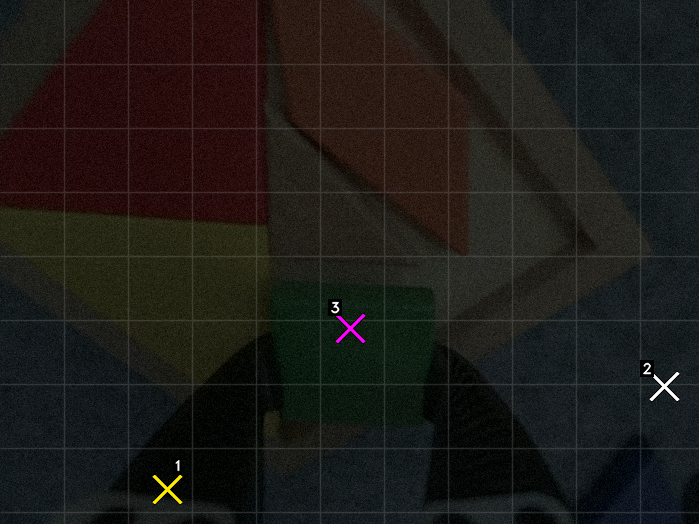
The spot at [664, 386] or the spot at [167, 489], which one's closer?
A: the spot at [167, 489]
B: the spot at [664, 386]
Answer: A: the spot at [167, 489]
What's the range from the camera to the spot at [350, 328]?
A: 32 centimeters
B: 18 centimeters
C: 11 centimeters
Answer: C: 11 centimeters
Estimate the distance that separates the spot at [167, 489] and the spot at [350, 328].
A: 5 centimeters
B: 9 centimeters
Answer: A: 5 centimeters
